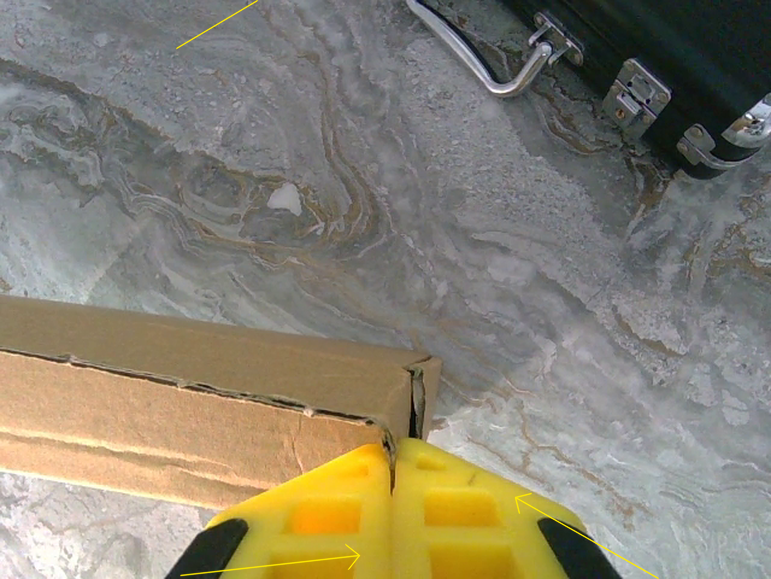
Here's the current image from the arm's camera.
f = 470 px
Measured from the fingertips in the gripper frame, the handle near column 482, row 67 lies 5.3 centimeters to the right, 7.3 centimeters up and 21.8 centimeters forward.
